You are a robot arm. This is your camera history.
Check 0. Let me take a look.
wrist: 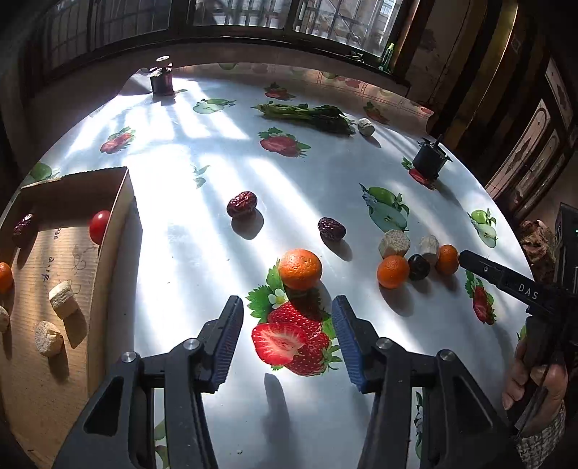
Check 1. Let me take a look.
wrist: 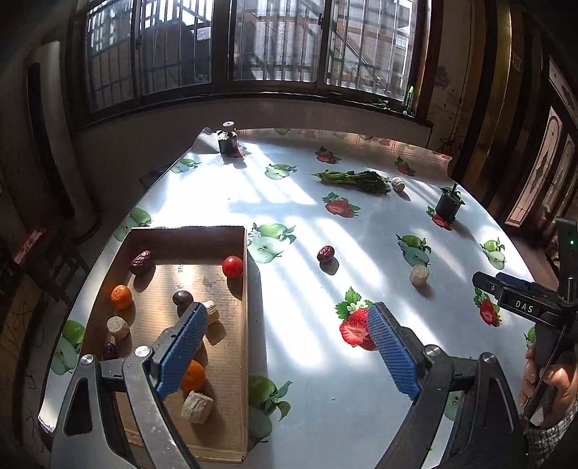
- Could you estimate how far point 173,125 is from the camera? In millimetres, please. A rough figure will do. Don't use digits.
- one thousand one hundred thirty-seven millimetres
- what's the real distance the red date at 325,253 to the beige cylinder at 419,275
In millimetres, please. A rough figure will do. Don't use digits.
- one hundred fifty-two millimetres
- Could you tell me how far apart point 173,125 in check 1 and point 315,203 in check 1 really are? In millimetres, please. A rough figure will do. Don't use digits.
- one thousand two hundred forty-seven millimetres
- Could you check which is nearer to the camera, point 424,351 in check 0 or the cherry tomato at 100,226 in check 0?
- the cherry tomato at 100,226 in check 0
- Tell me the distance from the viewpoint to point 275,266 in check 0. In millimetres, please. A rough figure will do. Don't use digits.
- one hundred eighty-three millimetres
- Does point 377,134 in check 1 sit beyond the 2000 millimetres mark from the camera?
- no
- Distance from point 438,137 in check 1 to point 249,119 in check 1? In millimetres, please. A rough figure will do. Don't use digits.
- one thousand two hundred sixty-four millimetres
